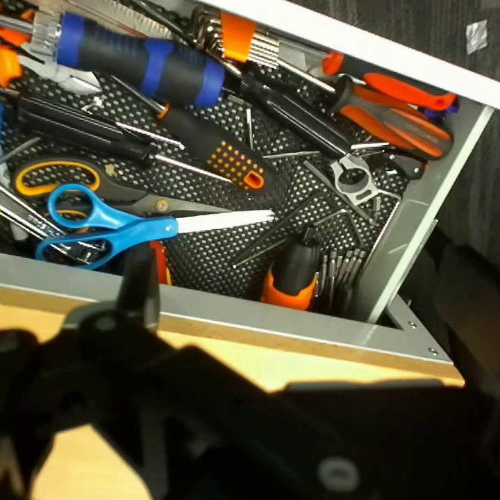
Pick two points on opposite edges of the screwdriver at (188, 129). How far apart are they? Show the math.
Real size ≈ 15.5 cm
Endpoints: (126, 89), (272, 184)
Size in the image = √((272 - 126)² + (184 - 89)²) = 174 px
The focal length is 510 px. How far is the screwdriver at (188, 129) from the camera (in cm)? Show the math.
Depth = focal length × real size / size in the image = 510 × 15.5 / 174 = 45.4 cm
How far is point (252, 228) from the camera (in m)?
0.508
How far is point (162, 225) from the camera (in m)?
0.476
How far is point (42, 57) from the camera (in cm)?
40.2
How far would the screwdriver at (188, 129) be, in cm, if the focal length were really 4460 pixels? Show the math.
Depth = focal length × real size / size in the image = 4460 × 15.5 / 174 = 397.3 cm
